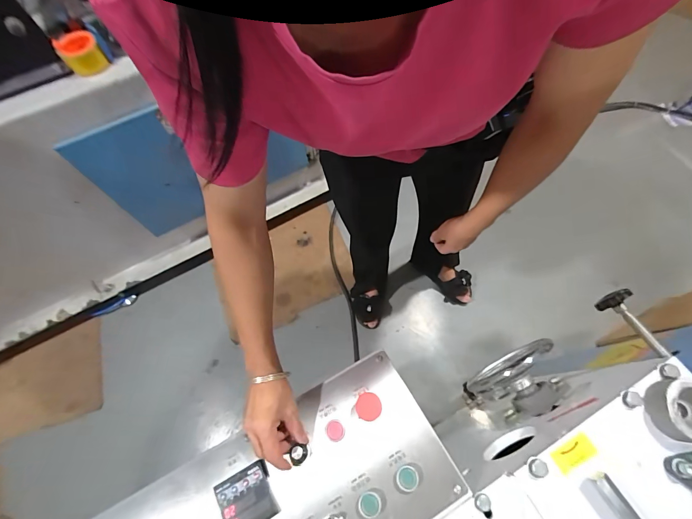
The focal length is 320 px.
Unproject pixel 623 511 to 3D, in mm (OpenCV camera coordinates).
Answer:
(334, 305, 390)

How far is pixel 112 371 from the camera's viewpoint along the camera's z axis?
113.1cm

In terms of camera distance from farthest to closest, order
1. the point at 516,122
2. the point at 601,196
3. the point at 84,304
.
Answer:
1. the point at 601,196
2. the point at 84,304
3. the point at 516,122

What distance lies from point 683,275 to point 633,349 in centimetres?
98.0

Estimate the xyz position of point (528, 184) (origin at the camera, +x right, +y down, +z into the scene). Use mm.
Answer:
(251, -103, 446)

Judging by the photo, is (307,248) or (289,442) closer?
(289,442)

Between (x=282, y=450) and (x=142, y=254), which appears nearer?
(x=282, y=450)

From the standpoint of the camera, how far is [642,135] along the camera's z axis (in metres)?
1.584

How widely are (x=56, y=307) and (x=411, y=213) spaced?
1.287 m

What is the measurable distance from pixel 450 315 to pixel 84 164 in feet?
4.020

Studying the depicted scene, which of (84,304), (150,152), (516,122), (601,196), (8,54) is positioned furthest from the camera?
(601,196)

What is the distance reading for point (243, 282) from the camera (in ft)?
1.443

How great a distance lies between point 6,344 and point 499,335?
1.757m

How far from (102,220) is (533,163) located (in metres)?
1.184

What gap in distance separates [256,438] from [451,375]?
0.897m

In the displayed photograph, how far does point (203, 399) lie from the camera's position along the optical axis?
123.2cm

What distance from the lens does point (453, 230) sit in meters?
0.586

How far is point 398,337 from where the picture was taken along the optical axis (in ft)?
3.945

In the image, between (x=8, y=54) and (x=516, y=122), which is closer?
(x=516, y=122)

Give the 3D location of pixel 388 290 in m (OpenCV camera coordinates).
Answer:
(0.170, 0.124, 1.277)

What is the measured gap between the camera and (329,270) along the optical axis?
1.365 m

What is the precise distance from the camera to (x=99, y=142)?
79.3 centimetres

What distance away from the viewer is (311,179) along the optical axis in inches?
54.65
